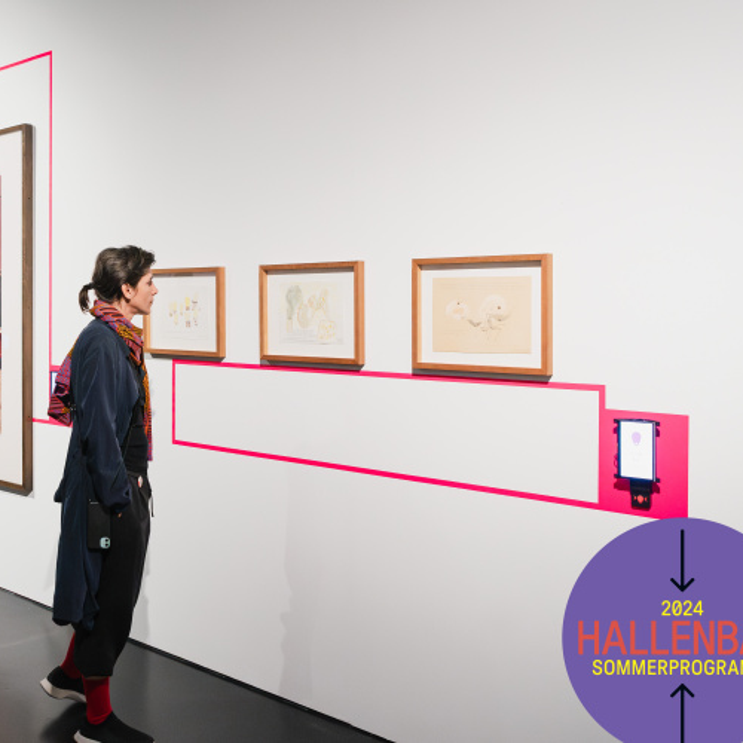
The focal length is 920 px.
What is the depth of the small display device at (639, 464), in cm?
269.7
